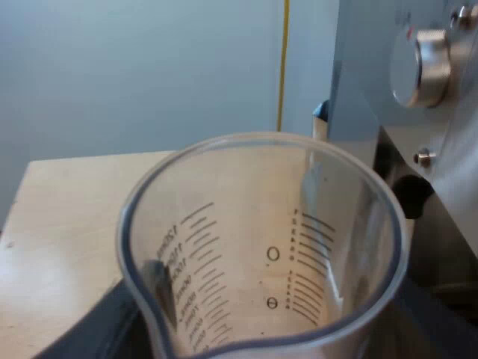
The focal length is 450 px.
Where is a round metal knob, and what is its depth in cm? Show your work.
Pixel: (420, 67)
Edges: (420, 30), (420, 105)
Span in pixels = 105 - 30 = 75 px
True span: about 3.6 cm
Depth = focal length * true span / span in pixels = 450 * 3.6 / 75 = 21.6 cm
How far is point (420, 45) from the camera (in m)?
0.22
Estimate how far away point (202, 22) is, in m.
1.04
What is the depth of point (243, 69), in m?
1.12
